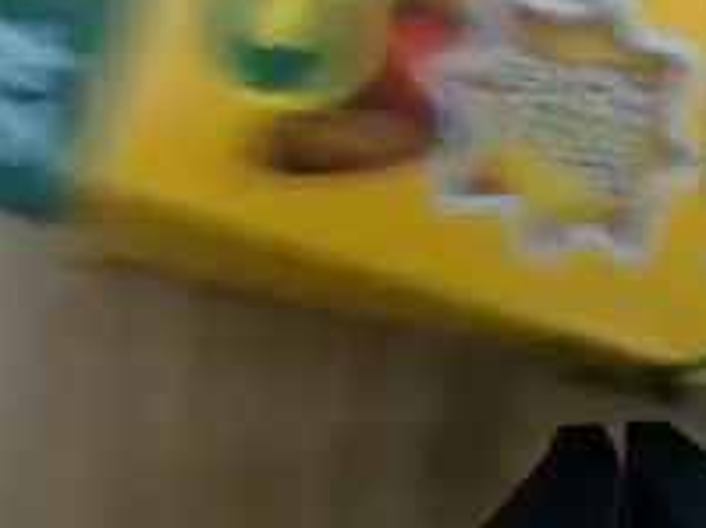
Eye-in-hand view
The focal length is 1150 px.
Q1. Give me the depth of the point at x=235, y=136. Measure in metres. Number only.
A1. 0.082

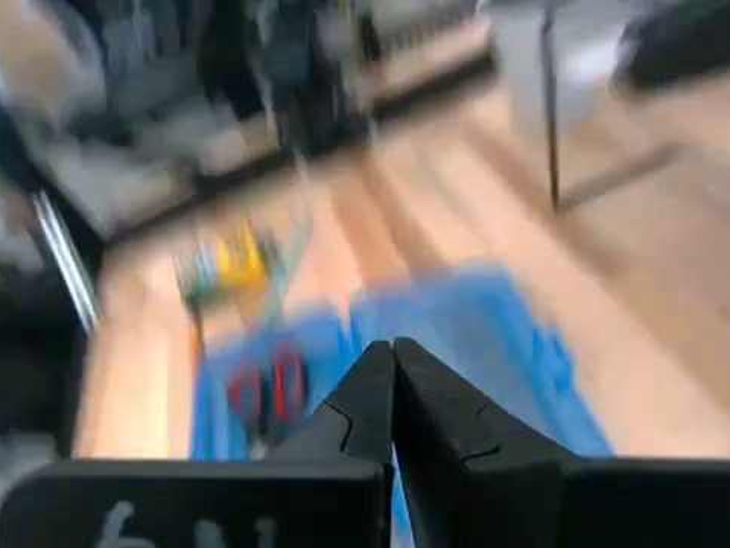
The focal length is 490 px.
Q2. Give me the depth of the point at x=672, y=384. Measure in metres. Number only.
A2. 0.341

